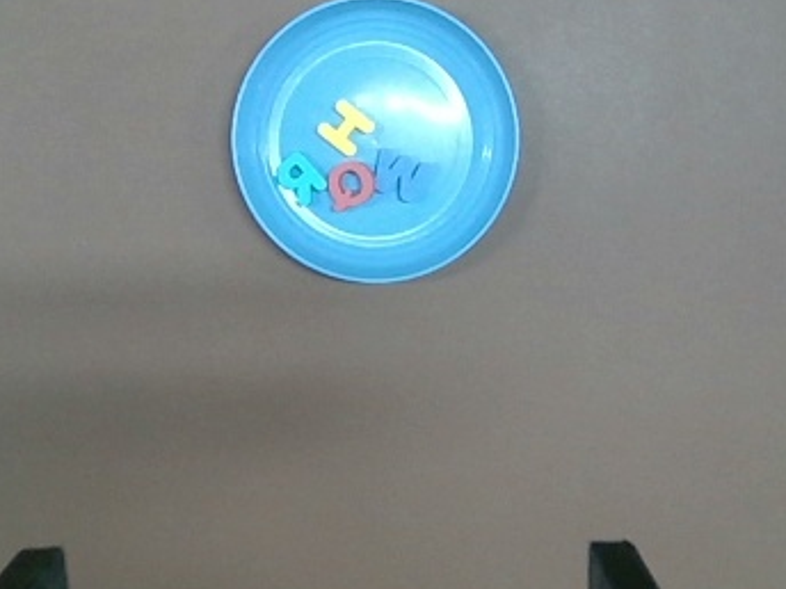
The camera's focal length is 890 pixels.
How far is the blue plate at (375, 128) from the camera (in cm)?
61.3
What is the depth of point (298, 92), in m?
0.622
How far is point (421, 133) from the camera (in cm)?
62.4
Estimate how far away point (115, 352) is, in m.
0.644
